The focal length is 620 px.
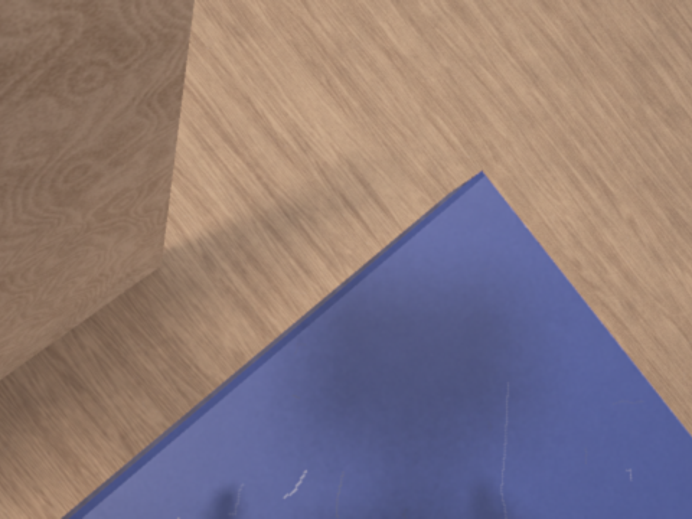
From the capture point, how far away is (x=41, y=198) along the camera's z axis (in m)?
0.407

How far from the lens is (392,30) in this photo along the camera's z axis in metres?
1.154

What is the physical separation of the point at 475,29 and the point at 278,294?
0.666 metres

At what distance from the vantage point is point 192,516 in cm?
16.1

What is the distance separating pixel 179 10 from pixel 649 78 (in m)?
1.285

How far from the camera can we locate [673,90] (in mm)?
1347

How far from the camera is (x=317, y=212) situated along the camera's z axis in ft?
3.377

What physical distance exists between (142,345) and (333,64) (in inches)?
22.78

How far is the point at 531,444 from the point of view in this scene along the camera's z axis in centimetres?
19.5

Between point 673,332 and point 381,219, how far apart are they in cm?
63.7

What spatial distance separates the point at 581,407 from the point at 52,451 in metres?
0.818

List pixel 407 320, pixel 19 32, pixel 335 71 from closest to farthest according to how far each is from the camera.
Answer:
pixel 407 320 < pixel 19 32 < pixel 335 71

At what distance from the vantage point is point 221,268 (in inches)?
37.83

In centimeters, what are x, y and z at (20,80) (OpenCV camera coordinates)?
(-14.4, -7.9, 27.8)

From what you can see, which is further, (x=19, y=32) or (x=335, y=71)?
(x=335, y=71)

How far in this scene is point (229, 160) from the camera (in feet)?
3.291

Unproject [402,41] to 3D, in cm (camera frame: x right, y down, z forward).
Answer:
(10.7, -40.9, 115.6)

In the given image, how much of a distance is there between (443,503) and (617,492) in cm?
6.3

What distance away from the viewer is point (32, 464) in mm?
830

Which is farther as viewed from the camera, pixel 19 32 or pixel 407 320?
pixel 19 32

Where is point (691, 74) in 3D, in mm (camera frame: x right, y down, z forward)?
(779, -418, 1374)

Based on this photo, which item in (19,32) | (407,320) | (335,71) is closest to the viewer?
(407,320)
